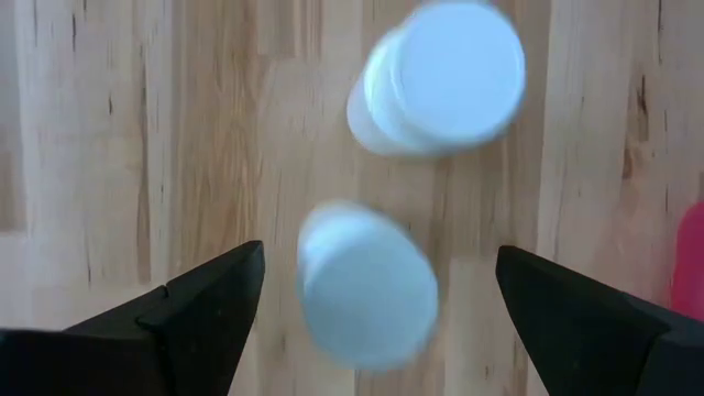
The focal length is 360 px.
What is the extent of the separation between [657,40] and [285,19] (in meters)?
0.178

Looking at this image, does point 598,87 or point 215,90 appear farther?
point 598,87

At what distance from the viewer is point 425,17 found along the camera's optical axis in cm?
8.7

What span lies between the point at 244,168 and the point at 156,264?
5.5 centimetres

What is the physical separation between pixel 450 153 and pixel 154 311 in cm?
13.5

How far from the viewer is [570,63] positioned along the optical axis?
16.7 cm

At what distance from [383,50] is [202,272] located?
0.242ft

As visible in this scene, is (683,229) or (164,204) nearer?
(164,204)

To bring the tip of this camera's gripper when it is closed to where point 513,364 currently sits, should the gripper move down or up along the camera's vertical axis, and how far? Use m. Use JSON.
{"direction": "down", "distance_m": 0.063}

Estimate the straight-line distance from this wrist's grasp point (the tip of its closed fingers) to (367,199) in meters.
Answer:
0.054

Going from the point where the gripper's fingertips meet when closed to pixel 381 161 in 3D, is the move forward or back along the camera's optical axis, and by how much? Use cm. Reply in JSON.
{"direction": "forward", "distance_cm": 5.0}

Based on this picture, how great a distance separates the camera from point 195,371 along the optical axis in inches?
2.73

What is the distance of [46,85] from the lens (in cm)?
13.9

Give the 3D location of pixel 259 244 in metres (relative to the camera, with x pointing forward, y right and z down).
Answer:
(0.104, -0.028, 0.013)

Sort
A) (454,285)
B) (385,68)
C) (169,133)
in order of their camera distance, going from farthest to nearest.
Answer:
(454,285), (169,133), (385,68)

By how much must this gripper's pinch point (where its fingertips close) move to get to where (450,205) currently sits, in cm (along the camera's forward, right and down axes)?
(5.6, 3.4, -1.7)

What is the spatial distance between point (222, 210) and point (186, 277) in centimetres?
7.7

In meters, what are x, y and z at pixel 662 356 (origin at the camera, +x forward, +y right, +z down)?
(0.057, 0.050, 0.025)

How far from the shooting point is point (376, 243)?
90 mm

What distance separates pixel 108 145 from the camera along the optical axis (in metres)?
0.144

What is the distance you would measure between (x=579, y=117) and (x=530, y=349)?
128 millimetres

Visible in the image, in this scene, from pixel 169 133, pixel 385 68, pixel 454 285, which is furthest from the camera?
pixel 454 285

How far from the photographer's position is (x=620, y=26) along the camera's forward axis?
169 mm

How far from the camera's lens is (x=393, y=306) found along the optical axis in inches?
3.59

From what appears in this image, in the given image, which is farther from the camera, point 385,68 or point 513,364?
point 513,364

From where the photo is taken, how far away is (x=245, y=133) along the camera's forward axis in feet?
0.495

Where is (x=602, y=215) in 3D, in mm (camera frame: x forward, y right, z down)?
(176, 124, 7)
